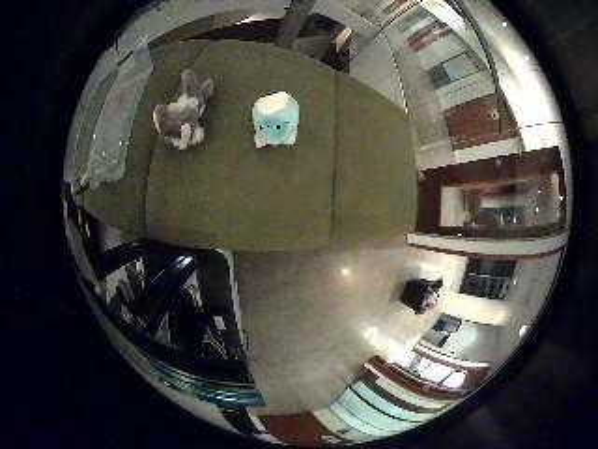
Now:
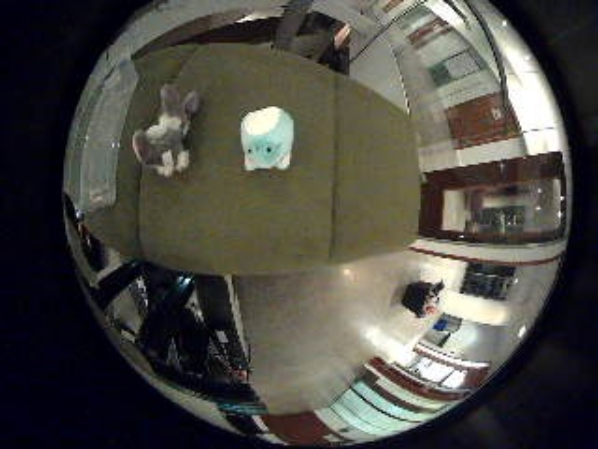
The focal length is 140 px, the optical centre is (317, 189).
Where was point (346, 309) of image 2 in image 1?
[345, 303]
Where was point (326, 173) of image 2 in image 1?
[327, 155]
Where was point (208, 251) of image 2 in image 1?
[213, 222]
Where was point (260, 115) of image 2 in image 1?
[271, 97]
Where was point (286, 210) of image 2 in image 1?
[291, 186]
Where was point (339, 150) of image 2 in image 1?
[339, 136]
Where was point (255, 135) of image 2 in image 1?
[266, 114]
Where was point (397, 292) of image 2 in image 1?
[396, 289]
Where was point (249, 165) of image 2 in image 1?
[259, 142]
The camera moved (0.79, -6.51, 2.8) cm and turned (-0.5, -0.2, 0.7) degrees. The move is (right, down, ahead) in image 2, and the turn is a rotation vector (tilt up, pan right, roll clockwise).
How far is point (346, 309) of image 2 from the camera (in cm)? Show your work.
In image 1: (345, 303)
Lens distortion: too large to triangulate
Depth by eye ~ 92.2 cm
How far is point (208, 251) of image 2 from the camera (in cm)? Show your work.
In image 1: (213, 222)
Lens distortion: too large to triangulate
Depth by eye ~ 25.7 cm
